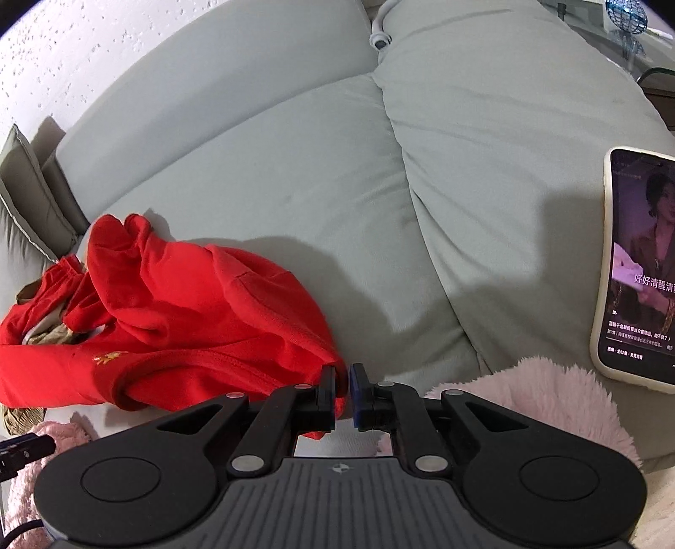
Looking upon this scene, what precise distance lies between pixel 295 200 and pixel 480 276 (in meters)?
0.213

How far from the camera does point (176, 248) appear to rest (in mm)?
304

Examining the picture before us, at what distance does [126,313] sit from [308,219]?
8.37 inches

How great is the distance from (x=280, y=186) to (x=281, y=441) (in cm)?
33.6

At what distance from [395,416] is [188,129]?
2.197 ft

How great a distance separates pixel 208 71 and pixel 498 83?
518mm

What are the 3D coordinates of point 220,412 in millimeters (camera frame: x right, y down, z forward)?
(-33, 32, 78)

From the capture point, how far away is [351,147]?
348 mm

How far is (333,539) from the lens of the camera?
0.038 meters

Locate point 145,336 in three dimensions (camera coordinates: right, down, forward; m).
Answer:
(-0.184, 0.037, 0.251)

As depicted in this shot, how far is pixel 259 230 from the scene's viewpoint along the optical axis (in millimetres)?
327

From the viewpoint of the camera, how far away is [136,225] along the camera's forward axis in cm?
39.0

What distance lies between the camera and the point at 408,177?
300mm

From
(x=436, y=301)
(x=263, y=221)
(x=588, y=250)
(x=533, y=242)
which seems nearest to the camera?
(x=588, y=250)

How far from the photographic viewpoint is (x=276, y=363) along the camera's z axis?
181 mm

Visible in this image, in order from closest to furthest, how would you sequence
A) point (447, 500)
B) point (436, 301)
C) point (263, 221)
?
point (447, 500)
point (436, 301)
point (263, 221)

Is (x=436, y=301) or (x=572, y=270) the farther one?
(x=436, y=301)

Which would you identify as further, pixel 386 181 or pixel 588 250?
pixel 386 181

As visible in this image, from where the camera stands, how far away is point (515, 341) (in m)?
0.176

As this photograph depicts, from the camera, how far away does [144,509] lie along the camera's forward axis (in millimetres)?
38

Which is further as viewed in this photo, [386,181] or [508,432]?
[386,181]

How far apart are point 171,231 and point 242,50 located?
1.197 feet

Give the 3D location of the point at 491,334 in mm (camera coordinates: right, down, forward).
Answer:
(98, 25, 188)
